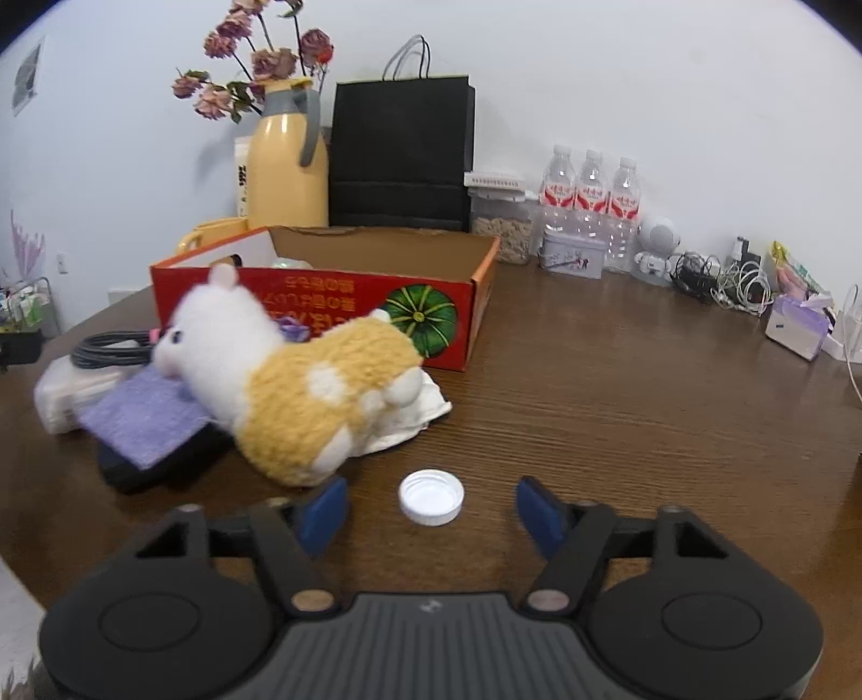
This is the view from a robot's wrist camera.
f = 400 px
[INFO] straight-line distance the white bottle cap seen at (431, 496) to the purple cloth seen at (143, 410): 16.5 cm
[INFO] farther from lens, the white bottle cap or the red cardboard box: The red cardboard box
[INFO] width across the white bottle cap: 3.1 cm
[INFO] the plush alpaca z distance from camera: 16.5 cm
